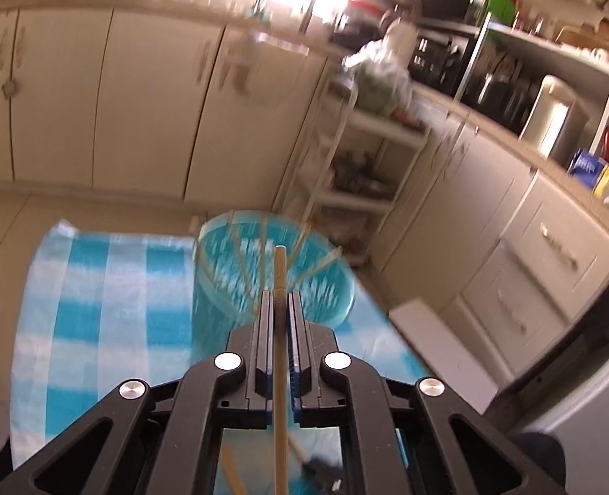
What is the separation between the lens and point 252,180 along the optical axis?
1143 millimetres

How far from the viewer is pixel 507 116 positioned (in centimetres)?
89.5

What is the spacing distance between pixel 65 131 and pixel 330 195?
950mm

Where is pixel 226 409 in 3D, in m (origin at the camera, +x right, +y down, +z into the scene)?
(-0.018, 0.041, 0.067)

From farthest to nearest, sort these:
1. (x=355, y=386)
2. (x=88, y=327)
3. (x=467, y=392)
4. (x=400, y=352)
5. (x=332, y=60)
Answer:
(x=332, y=60) → (x=467, y=392) → (x=400, y=352) → (x=88, y=327) → (x=355, y=386)

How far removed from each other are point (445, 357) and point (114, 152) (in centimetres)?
119.7

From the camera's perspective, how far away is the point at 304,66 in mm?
787

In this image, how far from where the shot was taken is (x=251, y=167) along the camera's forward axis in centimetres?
110.3

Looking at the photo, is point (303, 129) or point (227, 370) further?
point (303, 129)

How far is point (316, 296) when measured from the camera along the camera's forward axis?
0.856 feet

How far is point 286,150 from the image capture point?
1.098 m

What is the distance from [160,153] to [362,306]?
86.2cm

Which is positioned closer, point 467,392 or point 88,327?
point 88,327

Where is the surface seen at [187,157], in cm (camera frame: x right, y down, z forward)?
(-40.8, -31.4, 99.0)

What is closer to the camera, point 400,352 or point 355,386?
point 355,386

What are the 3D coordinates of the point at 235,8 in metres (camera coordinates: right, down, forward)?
(-0.299, -1.117, 1.095)

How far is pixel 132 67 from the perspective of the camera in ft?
2.349

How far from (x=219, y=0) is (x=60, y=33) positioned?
2.623 feet

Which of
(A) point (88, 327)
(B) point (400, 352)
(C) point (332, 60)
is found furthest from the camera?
(C) point (332, 60)

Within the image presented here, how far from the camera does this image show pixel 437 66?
3.587 ft

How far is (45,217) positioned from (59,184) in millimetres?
145

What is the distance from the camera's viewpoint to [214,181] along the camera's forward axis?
1092 mm

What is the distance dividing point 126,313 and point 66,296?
0.079m
